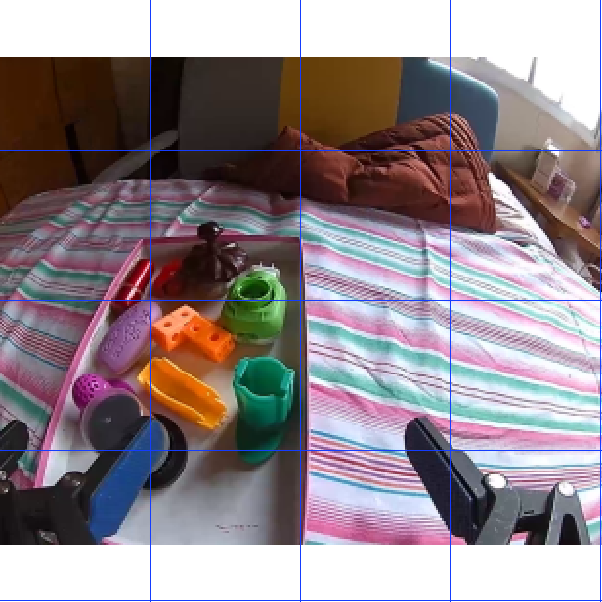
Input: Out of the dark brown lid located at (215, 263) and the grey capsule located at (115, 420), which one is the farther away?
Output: The dark brown lid.
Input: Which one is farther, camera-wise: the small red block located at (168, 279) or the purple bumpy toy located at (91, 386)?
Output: The small red block.
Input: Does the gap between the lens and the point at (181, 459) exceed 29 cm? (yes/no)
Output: No.
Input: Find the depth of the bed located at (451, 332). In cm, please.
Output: 28.3 cm.
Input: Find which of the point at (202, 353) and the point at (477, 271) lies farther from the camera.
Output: The point at (477, 271).
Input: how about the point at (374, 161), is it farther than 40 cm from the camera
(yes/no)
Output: Yes.
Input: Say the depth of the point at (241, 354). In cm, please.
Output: 23.1 cm.
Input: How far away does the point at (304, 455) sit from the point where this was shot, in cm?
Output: 16.8 cm.
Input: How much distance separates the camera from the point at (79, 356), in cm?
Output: 18.7 cm.
